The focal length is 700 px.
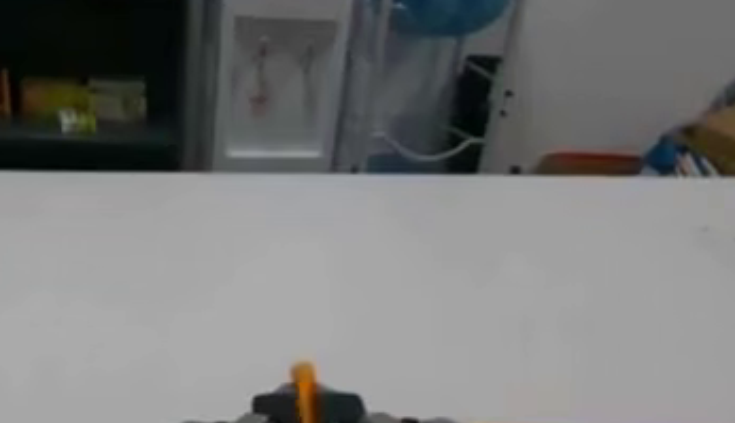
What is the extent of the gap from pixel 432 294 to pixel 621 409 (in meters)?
0.139

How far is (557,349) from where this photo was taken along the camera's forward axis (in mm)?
458

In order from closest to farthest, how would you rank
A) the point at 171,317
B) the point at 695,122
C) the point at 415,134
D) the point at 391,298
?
the point at 171,317 → the point at 391,298 → the point at 415,134 → the point at 695,122

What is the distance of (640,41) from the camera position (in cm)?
226.9

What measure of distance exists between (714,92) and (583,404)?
2298 millimetres

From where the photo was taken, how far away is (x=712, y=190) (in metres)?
0.783

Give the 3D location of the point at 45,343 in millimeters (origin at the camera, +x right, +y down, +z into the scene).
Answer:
(-182, 74, 371)

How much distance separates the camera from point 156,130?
1703mm

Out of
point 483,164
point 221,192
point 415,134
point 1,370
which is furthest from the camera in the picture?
point 415,134

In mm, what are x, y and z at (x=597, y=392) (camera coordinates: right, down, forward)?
(132, 106, 426)

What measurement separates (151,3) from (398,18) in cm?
62.2

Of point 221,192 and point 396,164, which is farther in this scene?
point 396,164

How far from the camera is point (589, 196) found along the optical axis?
0.709 metres

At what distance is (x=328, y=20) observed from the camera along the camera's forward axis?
5.135ft

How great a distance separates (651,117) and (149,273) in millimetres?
2233

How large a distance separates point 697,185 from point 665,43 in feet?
5.522

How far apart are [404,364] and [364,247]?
0.474 feet

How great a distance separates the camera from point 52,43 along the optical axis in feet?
5.569

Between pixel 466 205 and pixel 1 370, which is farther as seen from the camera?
pixel 466 205

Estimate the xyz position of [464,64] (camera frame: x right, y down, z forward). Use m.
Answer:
(0.262, -0.410, 2.036)

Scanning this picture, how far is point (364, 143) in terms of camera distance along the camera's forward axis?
195.2 centimetres

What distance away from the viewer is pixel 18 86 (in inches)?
66.22

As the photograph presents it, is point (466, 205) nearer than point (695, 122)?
Yes
